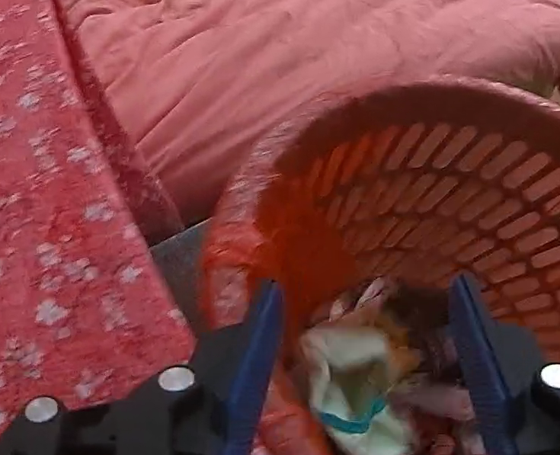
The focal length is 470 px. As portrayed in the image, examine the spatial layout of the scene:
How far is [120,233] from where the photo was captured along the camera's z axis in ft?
0.628

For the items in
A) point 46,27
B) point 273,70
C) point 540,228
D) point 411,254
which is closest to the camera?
point 46,27

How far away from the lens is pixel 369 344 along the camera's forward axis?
377mm

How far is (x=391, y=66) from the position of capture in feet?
2.152

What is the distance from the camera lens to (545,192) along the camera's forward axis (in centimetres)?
29.6

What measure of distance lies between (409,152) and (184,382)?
260 millimetres

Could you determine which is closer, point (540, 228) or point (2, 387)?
point (2, 387)

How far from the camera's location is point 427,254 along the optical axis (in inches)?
15.52

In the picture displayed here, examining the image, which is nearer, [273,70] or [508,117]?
[508,117]

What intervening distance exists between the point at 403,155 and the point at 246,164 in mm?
130

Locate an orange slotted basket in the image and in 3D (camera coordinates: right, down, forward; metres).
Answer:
[524,214], at (0.182, -0.007, 0.318)

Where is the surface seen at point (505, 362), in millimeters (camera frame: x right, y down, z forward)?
(41, 27, 79)

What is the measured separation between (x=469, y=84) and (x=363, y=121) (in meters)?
0.073

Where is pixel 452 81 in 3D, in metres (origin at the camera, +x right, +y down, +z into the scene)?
(0.106, -0.090, 0.266)

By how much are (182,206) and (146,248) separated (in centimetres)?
37.3

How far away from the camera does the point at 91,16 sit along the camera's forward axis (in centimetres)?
66.8

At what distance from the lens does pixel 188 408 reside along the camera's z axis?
0.078m

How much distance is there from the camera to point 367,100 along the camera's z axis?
0.259 meters
